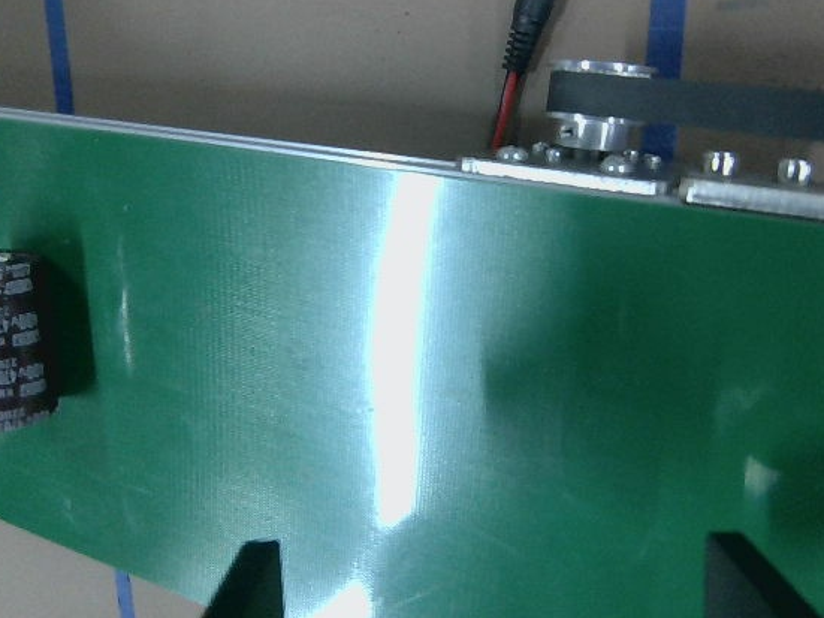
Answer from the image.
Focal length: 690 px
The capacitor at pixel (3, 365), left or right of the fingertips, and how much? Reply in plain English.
In the left-right direction, the capacitor at pixel (3, 365) is displaced from the claw by 146 mm left.
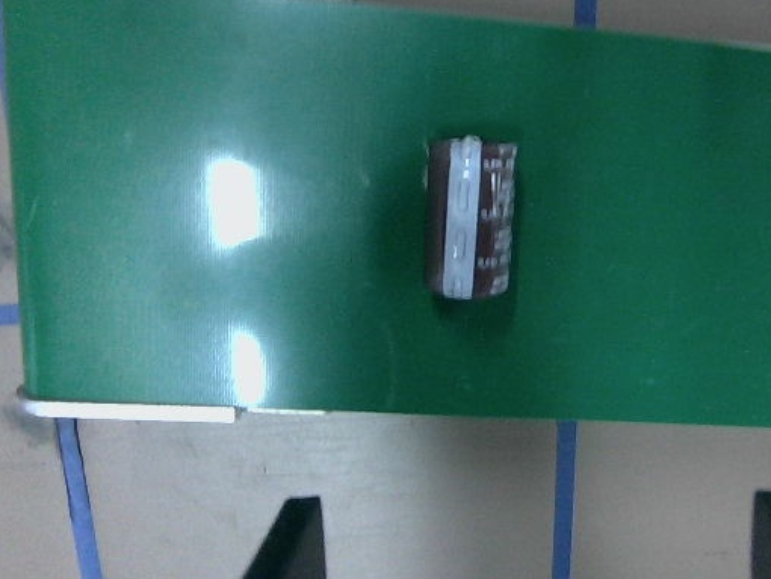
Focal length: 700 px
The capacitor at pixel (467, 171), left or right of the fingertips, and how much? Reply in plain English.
In the left-right direction, the capacitor at pixel (467, 171) is displaced from the claw by 16 mm left.
